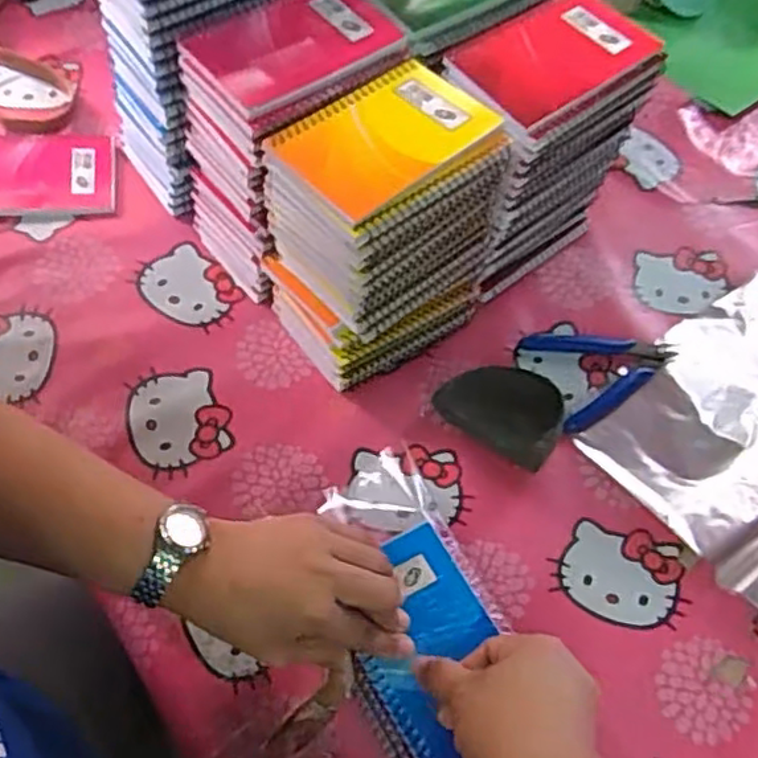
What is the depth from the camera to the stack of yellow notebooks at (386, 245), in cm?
55.1
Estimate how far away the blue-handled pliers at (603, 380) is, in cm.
61.2
